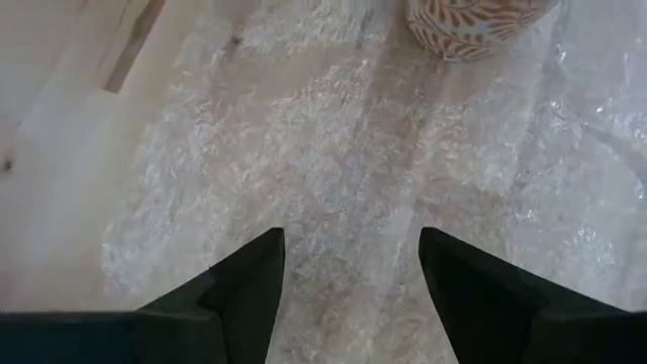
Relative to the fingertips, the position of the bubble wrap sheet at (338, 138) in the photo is higher.
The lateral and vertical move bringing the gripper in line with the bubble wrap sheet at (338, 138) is 0.4cm left and 1.9cm up.
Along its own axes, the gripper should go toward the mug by 5.3cm right and 7.2cm up.
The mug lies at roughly 15.3cm from the camera.
